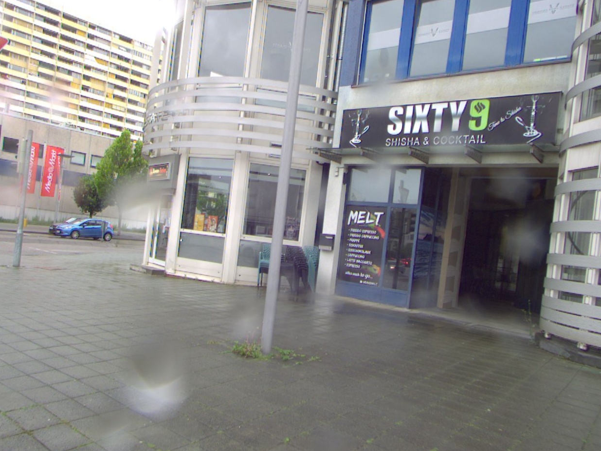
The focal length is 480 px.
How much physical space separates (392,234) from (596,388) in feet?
19.1

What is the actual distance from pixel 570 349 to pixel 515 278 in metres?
10.8

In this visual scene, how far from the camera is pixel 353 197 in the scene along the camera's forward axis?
38.6ft

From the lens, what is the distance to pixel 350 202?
11807 millimetres

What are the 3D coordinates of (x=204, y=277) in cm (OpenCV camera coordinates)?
(-258, 133, 1262)

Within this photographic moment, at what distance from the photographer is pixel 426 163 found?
1048cm

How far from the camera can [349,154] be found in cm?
1168

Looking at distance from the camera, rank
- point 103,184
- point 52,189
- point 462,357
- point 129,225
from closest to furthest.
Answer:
point 462,357 → point 103,184 → point 52,189 → point 129,225

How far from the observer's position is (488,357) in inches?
264

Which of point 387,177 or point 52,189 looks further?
point 52,189

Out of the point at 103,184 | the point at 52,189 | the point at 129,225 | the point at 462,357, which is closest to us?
the point at 462,357

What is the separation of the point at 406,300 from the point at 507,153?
139 inches

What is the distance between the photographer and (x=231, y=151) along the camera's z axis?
41.0 feet

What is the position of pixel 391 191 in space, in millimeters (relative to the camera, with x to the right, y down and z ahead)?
(2055, -750, 11239)

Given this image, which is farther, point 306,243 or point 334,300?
point 306,243

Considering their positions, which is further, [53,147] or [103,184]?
[53,147]

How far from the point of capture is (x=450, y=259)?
12174mm

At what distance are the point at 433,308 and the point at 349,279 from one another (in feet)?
7.12

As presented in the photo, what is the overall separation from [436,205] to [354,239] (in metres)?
2.01

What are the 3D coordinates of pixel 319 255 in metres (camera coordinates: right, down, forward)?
(0.46, 0.73, 12.18)

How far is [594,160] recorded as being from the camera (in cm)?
730

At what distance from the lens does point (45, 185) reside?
46.7 meters

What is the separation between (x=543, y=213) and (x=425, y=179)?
346 inches
